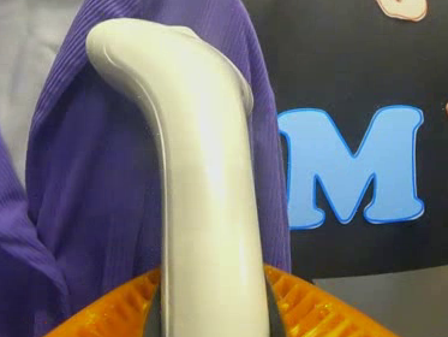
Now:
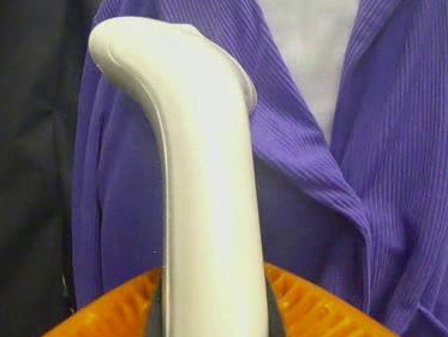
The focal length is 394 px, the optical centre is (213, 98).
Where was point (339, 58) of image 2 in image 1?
[31, 118]
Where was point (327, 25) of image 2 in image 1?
[30, 87]
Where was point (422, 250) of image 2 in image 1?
hidden
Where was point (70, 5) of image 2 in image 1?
out of view
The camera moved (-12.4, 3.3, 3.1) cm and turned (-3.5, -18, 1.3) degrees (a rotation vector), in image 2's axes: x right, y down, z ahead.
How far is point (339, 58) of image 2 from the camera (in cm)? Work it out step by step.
In image 1: (31, 118)
Lens distortion: too large to triangulate
Estimated depth ≈ 25.3 cm
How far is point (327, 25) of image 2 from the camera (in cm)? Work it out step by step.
In image 1: (30, 87)
Lens distortion: too large to triangulate
Estimated depth ≈ 25.8 cm
